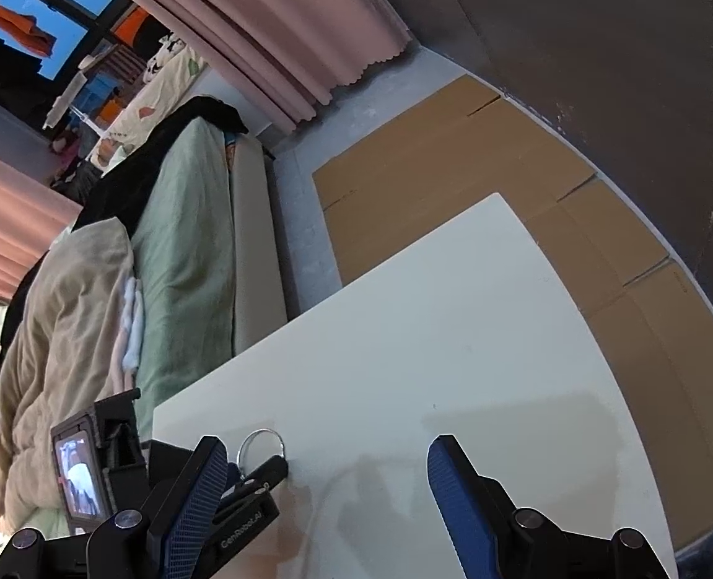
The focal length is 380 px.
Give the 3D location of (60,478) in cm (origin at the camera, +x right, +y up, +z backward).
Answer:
(-17.9, -10.8, -15.7)

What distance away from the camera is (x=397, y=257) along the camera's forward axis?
0.296 metres

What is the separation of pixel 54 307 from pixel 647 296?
1128mm

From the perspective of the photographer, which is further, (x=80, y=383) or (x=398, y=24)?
(x=398, y=24)

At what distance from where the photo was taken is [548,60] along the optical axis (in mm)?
609

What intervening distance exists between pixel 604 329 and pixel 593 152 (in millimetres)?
403

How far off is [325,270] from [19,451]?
1032 millimetres

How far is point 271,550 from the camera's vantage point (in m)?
0.228

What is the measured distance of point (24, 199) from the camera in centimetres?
132.1

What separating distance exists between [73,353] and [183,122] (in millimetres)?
879

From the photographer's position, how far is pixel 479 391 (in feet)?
0.686

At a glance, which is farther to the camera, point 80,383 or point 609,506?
point 80,383

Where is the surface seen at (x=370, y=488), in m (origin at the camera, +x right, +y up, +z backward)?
(0.011, -0.124, -0.216)

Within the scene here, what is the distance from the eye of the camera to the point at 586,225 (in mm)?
667

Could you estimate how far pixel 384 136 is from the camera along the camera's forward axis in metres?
1.204

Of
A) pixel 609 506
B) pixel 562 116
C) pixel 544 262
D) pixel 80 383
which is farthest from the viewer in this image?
pixel 562 116

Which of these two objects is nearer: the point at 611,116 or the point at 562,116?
the point at 611,116

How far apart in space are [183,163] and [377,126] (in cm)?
68.3

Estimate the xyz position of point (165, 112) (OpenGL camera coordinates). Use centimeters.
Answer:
(-80.3, 81.0, -139.4)

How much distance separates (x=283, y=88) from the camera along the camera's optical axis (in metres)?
1.359

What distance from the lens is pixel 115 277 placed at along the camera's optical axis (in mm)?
639

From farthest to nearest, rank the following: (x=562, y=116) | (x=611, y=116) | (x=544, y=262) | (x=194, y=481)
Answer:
(x=562, y=116)
(x=611, y=116)
(x=544, y=262)
(x=194, y=481)

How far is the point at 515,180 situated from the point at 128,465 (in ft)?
2.961
